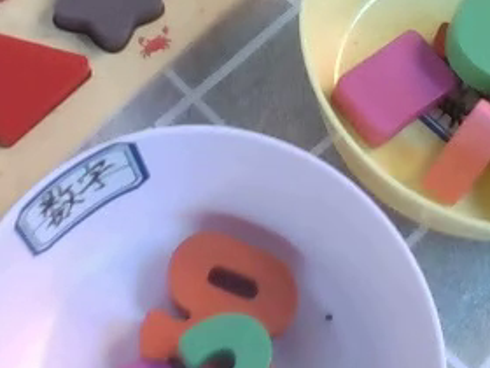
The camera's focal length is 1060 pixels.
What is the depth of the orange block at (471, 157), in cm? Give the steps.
Actual span ≈ 1.3 cm
Opposite edges: (448, 140), (485, 168)
Span in the image = √((485 − 448)² + (168 − 140)²) = 46 px
Distance = focal length × actual span / span in the image = 1060 × 1.3 / 46 = 30.0 cm
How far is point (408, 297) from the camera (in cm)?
26.9
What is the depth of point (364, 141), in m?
0.327
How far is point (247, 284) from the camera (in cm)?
29.7
